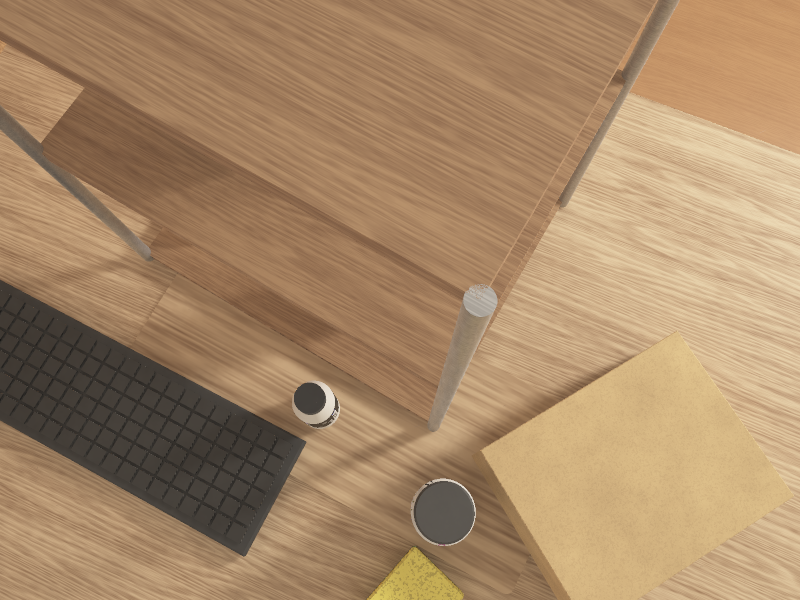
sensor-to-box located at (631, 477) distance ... 671 millimetres
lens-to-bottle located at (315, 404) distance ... 694 millimetres
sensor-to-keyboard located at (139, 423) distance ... 769 millimetres
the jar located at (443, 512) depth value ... 656 millimetres
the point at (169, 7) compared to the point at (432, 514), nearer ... the point at (169, 7)
